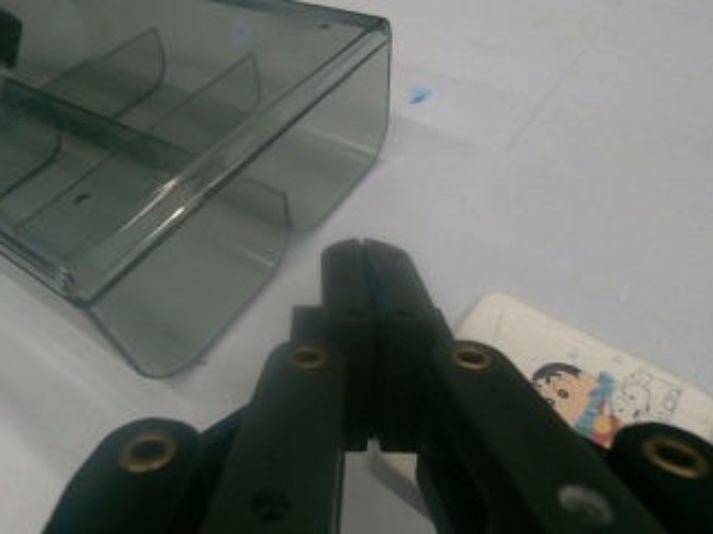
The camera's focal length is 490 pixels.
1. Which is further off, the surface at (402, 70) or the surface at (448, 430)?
the surface at (402, 70)
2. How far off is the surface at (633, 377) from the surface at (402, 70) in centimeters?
16.1cm
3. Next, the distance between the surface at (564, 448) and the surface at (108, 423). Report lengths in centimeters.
11.1cm
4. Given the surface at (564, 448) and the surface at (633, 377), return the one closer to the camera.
the surface at (564, 448)
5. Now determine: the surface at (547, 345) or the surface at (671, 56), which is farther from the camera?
the surface at (671, 56)
